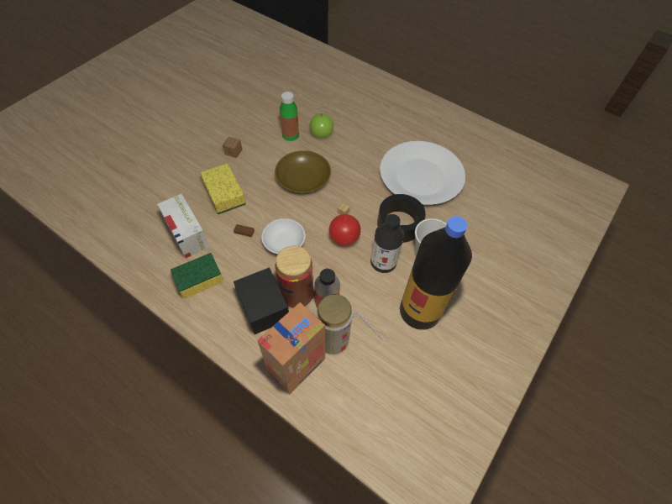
Check whether the distance from the camera to the bowl near (302, 171) is below 590 mm.
Answer:
no
Which sits further from the lens, the bottle near (289, 117) or the box near (293, 347)?
Answer:
the bottle
How far away from the viewer does the surface at (433, 307) sit? In millimetres, please.
Answer:
825 mm
Work out how far the surface at (569, 433) is from the camera's viewpoint. In millimetres, please.
Answer:
1555 mm
